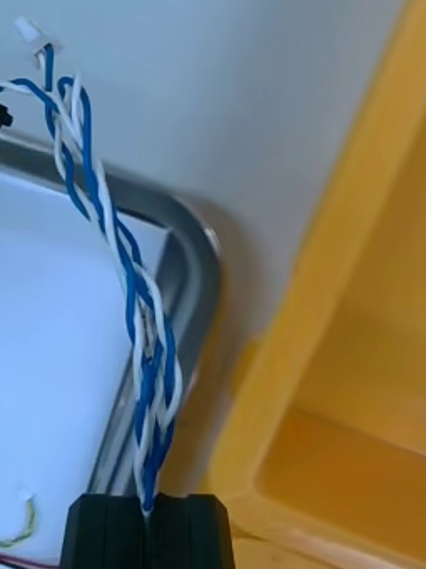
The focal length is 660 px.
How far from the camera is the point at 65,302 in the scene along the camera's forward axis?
287 mm

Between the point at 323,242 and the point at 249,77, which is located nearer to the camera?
the point at 323,242

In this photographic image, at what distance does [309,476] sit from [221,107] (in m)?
0.145

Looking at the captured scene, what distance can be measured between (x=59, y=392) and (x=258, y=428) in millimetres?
112

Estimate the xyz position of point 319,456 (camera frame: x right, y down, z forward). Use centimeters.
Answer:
(4.2, 6.7, 27.7)

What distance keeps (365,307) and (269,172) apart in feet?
0.228

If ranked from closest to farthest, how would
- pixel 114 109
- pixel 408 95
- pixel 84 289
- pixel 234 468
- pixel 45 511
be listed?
pixel 408 95 → pixel 234 468 → pixel 114 109 → pixel 84 289 → pixel 45 511

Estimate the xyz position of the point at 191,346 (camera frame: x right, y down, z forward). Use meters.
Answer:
(-0.009, 0.023, 0.265)

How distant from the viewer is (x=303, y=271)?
8.26 inches

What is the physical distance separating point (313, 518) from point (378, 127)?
135 mm

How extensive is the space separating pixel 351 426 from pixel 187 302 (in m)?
0.097

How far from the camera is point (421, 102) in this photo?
0.190 m

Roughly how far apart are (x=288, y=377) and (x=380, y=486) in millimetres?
82

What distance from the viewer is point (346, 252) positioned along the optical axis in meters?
0.207

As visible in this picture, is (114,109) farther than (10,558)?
No

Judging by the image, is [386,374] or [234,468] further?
[386,374]

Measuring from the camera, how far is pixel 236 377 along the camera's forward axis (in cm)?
29.8

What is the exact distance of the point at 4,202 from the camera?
0.273 meters

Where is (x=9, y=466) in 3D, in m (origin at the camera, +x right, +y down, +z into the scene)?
(-0.097, 0.085, 0.317)

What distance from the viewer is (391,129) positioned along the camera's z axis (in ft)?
0.635

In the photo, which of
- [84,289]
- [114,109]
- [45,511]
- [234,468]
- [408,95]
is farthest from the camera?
[45,511]

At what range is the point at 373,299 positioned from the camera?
11.15 inches

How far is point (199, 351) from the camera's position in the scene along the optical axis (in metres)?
0.265
